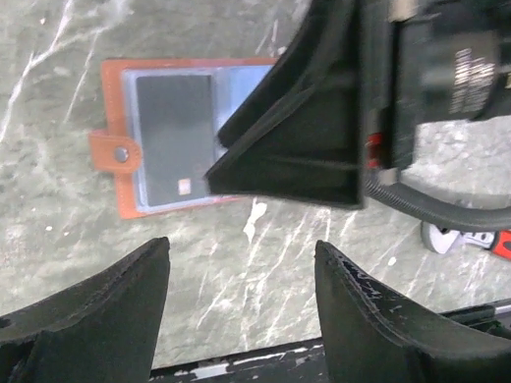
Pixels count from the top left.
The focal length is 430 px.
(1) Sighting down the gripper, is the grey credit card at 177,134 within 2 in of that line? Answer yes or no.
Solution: no
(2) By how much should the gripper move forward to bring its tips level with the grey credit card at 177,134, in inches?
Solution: 5 in from the fingertips.
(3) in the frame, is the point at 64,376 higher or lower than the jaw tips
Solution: In the frame, the point at 64,376 appears lower than the jaw tips.
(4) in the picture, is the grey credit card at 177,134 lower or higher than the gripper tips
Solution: In the picture, the grey credit card at 177,134 appears higher than the gripper tips.
